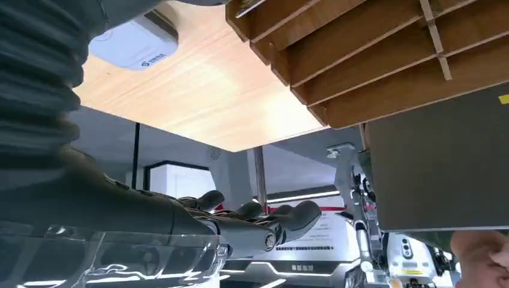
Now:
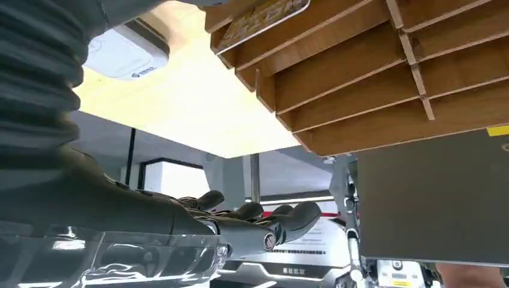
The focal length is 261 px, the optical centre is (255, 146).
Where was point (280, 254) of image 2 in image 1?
[287, 252]
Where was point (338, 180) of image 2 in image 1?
[343, 173]
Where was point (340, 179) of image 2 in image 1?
[344, 172]
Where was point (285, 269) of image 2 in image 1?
[294, 266]
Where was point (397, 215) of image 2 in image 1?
[413, 187]
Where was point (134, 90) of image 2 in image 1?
[143, 82]
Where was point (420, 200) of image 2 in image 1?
[436, 170]
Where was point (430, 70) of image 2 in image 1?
[446, 26]
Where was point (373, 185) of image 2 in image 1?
[387, 160]
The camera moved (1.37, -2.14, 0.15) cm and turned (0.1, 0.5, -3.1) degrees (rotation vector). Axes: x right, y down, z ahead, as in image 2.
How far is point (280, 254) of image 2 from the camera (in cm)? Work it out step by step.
Match in image 1: (287, 252)
Lens distortion: small
Corrected for the turn = (287, 252) rotated by (-0.1, -0.5, 3.1) degrees = (279, 254)
Disparity in x = 279 - 280 = -1 px, too small to triangulate
Depth by eye ~ 951.5 cm
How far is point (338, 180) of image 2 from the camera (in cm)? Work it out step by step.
Match in image 1: (343, 173)
Lens distortion: small
Corrected for the turn = (343, 173) rotated by (-0.1, -0.5, 3.1) degrees = (339, 178)
Disparity in y = 178 - 180 = -2 px, too small to triangulate
Depth by eye ~ 375.3 cm
